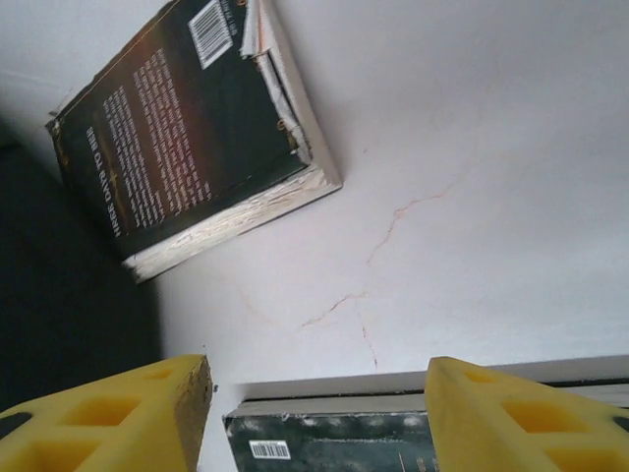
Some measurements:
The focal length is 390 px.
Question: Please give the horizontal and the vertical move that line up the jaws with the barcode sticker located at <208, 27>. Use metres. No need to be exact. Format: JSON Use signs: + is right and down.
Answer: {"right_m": -0.06, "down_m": -0.08}

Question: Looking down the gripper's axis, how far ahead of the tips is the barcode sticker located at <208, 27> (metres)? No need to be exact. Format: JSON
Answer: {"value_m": 0.17}

